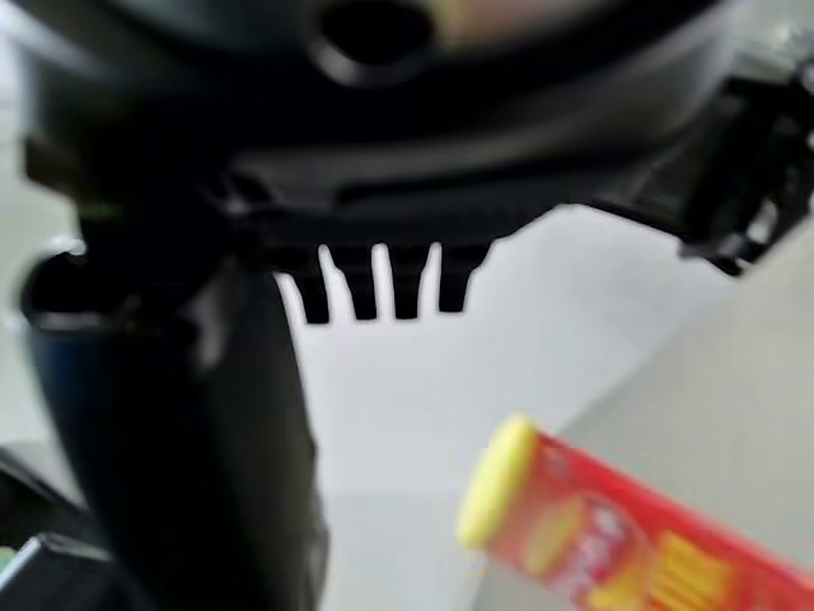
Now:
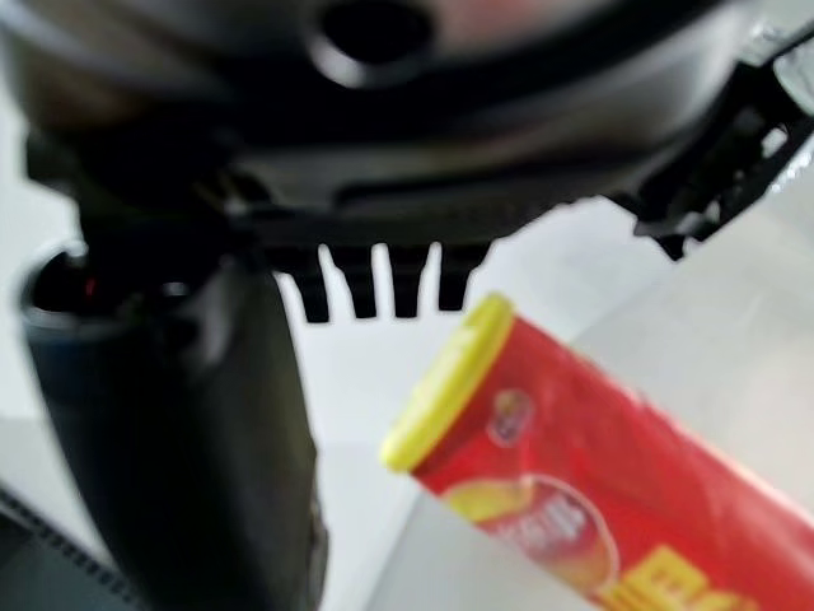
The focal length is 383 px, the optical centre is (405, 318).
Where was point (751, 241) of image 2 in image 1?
[793, 269]
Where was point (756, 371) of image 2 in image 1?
[805, 405]
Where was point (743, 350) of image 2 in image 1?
[792, 384]
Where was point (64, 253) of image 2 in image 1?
on the gripper
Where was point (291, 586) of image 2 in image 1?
on the gripper
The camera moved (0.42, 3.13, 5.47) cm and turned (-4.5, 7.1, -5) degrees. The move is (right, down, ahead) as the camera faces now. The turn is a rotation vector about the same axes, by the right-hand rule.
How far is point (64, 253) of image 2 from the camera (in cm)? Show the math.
In image 1: it moves with the camera, so can't triangulate
Estimated depth ≈ 6.1 cm
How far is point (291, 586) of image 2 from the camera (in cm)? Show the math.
In image 1: it moves with the camera, so can't triangulate
Estimated depth ≈ 8.8 cm
